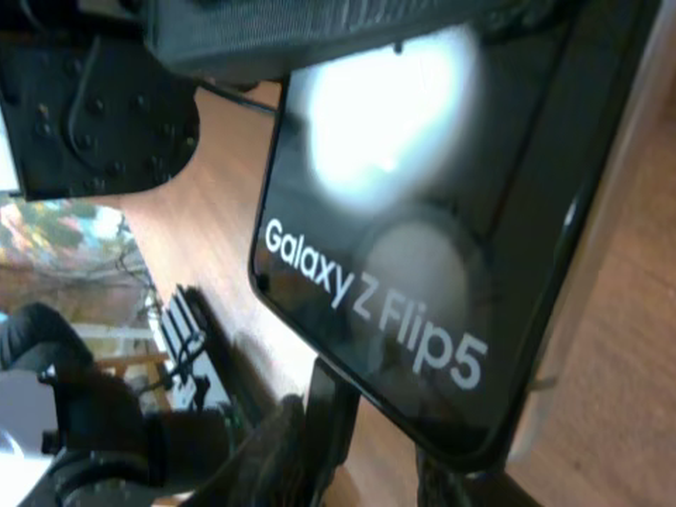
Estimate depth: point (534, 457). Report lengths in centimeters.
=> Point (534, 457) sits about 22.7 cm away.
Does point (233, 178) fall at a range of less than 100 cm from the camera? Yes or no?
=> Yes
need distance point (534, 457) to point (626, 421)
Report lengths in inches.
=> About 2.0 in apart.
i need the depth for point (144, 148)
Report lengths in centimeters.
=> 18.5 cm, roughly.
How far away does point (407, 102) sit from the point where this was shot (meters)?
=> That's 0.068 m.
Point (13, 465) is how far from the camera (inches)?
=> It's about 10.2 in away.
